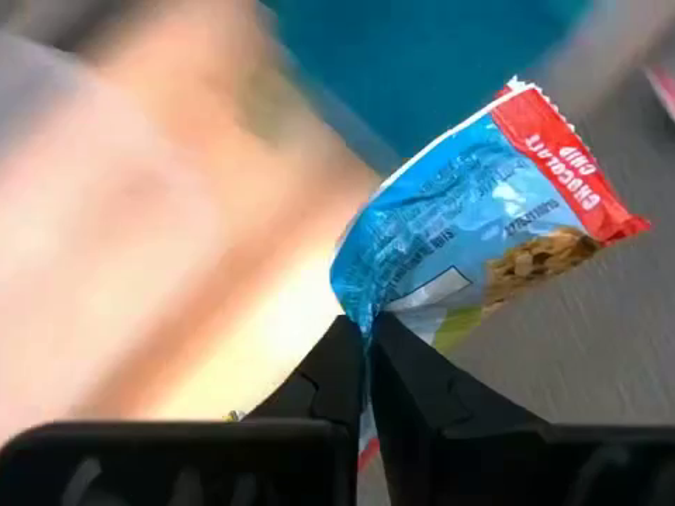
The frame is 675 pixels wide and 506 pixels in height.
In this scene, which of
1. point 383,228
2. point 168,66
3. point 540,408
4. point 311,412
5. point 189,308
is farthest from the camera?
point 168,66

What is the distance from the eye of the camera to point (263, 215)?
0.974 ft

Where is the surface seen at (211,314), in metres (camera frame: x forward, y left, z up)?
(0.281, 0.078, -0.038)

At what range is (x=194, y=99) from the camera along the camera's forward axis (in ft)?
1.077

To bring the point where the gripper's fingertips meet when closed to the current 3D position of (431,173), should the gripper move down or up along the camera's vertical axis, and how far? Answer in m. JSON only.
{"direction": "up", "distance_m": 0.037}

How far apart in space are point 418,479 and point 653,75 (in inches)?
13.25

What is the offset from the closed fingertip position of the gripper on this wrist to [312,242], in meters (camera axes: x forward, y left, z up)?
(0.179, 0.023, 0.027)

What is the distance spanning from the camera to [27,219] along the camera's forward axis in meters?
0.313

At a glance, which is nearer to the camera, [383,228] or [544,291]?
[383,228]

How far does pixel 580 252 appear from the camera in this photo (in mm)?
96

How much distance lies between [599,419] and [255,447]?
266 millimetres

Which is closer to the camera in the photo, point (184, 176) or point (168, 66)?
point (184, 176)

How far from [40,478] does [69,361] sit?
287 mm

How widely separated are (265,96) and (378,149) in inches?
3.77

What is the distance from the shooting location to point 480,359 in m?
0.258

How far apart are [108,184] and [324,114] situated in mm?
158

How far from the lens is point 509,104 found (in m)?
0.096

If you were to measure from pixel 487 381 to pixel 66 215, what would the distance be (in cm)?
29.4

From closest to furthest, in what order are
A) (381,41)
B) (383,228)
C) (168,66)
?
(383,228)
(381,41)
(168,66)

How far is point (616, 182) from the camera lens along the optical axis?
280 mm

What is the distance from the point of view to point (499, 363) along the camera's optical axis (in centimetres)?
25.7

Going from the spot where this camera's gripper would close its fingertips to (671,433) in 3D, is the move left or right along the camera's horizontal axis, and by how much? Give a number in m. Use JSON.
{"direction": "right", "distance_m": 0.019}

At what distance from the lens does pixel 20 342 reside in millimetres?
286

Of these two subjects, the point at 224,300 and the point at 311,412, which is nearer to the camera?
the point at 311,412

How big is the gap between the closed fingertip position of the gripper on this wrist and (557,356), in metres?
0.189

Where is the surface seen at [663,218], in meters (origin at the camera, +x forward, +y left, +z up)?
(0.271, -0.192, 0.020)

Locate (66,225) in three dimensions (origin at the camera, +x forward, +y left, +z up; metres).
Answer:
(0.308, 0.187, 0.019)
